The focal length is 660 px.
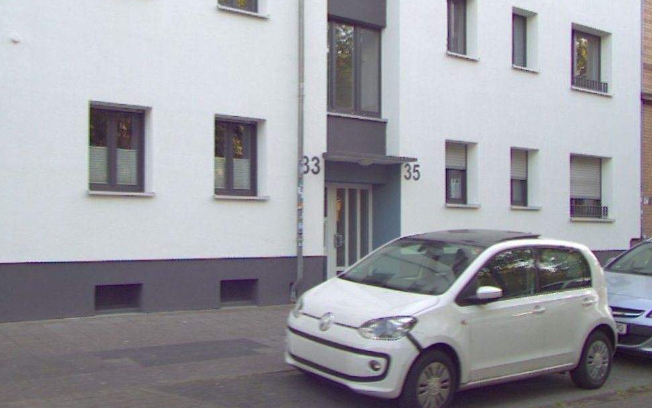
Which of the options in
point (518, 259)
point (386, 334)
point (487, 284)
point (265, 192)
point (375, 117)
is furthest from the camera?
point (375, 117)

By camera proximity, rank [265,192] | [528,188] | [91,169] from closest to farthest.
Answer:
[91,169], [265,192], [528,188]

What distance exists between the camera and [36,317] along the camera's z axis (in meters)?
8.59

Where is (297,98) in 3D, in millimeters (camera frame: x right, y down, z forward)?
(-503, -1727, 11470)

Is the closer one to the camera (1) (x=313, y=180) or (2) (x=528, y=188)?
(1) (x=313, y=180)

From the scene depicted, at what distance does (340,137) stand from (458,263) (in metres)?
6.80

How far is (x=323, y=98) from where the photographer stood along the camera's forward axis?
12646 millimetres

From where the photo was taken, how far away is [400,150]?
1327cm

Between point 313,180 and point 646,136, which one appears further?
point 646,136

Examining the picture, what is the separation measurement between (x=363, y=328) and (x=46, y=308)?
16.8ft

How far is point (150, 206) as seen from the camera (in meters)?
9.73

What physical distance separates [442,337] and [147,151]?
571cm

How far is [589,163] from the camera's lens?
1806cm

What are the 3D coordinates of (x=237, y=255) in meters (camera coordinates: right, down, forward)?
(-1.46, 0.82, 10.78)

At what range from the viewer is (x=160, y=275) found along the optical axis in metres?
9.83

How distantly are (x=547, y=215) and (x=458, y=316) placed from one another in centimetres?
1118

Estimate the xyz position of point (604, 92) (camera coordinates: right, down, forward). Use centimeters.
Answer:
(679, -264, 1794)

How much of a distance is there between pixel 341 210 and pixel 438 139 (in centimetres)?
245

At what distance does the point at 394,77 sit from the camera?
1319 cm

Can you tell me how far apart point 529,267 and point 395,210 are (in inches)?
255

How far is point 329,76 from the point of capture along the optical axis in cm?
1270

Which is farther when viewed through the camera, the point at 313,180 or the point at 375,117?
the point at 375,117

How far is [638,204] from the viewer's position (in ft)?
62.9
